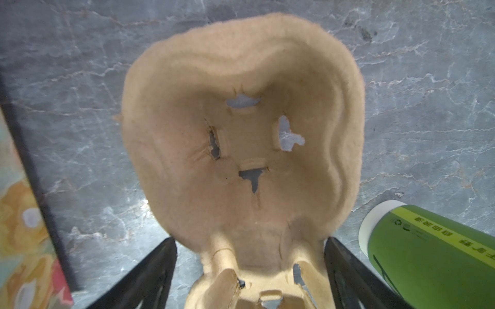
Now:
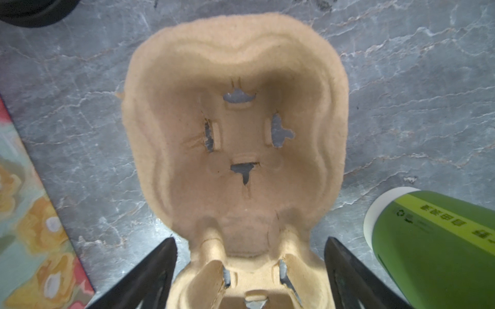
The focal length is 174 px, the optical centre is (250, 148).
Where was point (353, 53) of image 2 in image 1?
[379, 83]
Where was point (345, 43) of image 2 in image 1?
[375, 73]
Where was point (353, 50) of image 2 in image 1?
[380, 80]
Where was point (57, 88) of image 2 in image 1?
[78, 49]
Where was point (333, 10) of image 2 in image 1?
[372, 42]
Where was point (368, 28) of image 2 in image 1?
[394, 64]
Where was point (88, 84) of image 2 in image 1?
[120, 53]
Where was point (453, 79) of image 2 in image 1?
[440, 119]
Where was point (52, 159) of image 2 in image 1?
[54, 132]
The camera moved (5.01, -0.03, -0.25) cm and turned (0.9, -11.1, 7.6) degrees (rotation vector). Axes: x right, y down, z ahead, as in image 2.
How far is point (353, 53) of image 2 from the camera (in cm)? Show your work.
Match in image 1: (379, 83)
Lens distortion: small, but non-square pixels can throw off triangulation
Depth by eye ~ 12.1 cm
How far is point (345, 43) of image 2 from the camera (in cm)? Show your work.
Match in image 1: (375, 73)
Lens distortion: small, but non-square pixels can throw off triangulation
Depth by eye ~ 11.9 cm
